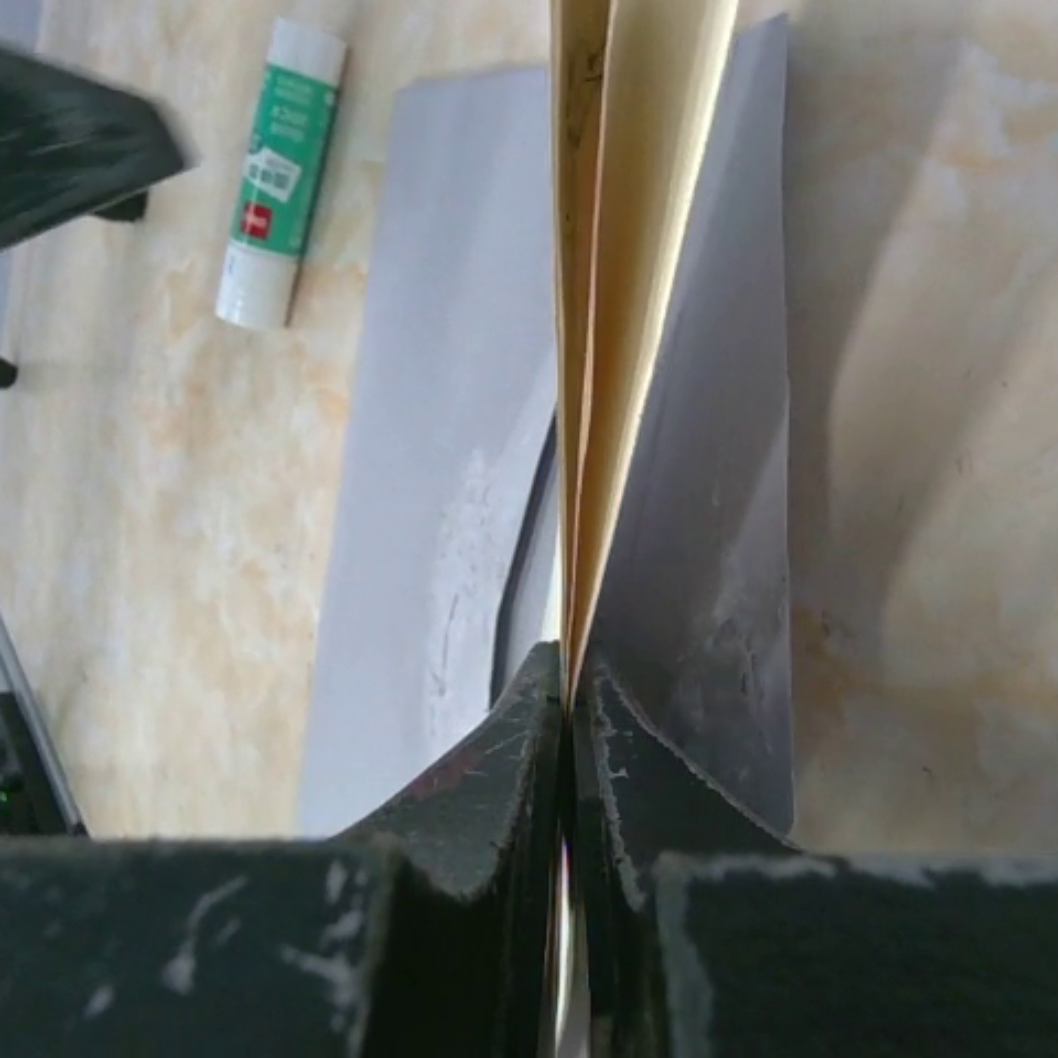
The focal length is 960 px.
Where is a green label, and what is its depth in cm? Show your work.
Pixel: (283, 166)
Edges: (264, 250), (301, 76)
Span in pixels = √((301 − 264)² + (250 − 76)²) = 178 px
Real span ≈ 4.7 cm
Depth = focal length × real span / span in pixels = 960 × 4.7 / 178 = 25.3 cm
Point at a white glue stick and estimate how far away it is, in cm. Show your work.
Pixel: (296, 109)
Edges: (244, 169), (317, 184)
Span in pixels = √((317 − 244)² + (184 − 169)²) = 75 px
Real span ≈ 2.0 cm
Depth = focal length × real span / span in pixels = 960 × 2.0 / 75 = 25.6 cm
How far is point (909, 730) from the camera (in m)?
0.130
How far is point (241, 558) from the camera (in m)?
0.303
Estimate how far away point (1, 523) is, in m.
0.589
